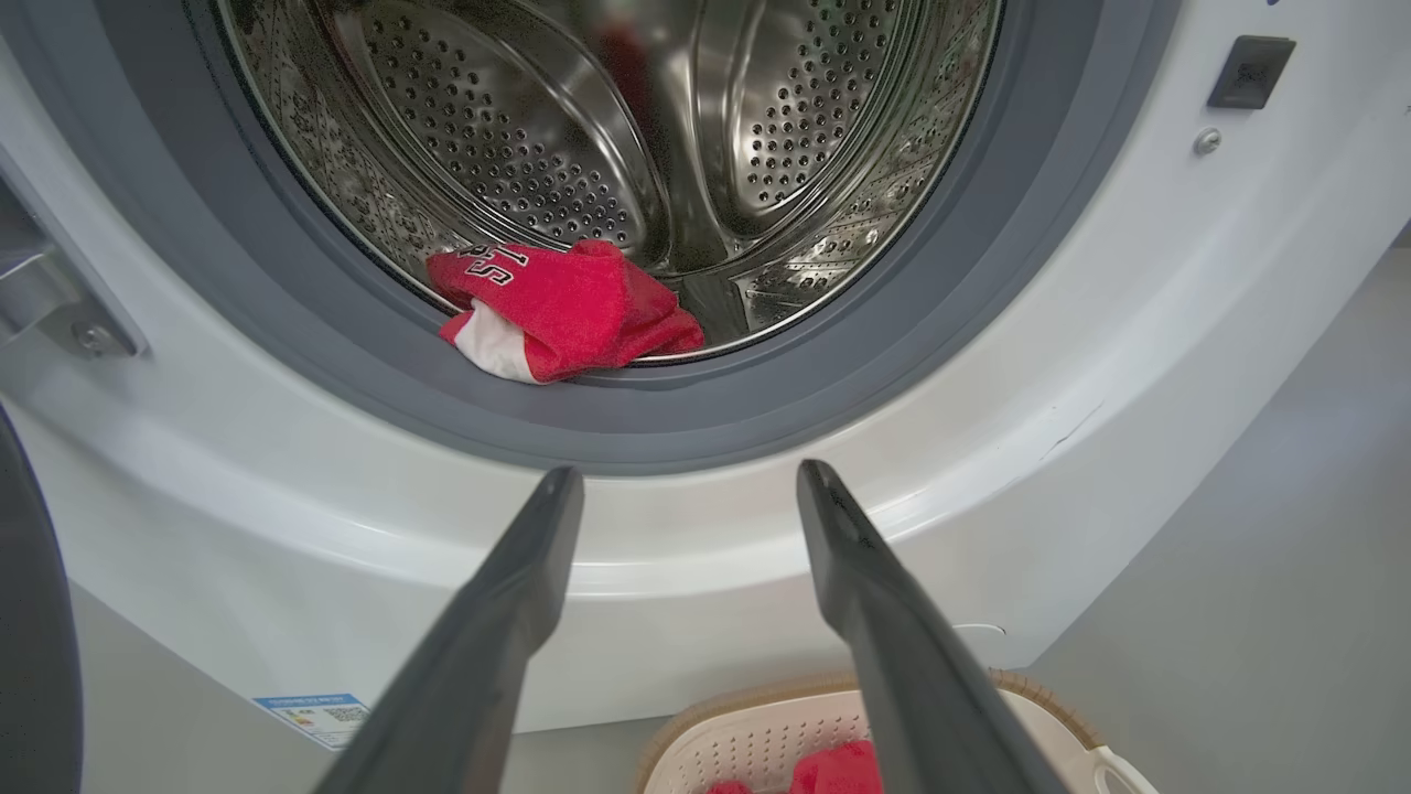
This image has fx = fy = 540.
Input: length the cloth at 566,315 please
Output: 11.8 centimetres.
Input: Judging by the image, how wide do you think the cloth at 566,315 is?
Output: 6.0 centimetres.
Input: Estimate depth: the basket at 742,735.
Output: 33.8 centimetres.
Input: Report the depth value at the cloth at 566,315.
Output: 25.4 centimetres.
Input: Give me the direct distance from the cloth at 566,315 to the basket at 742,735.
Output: 28.2 centimetres.
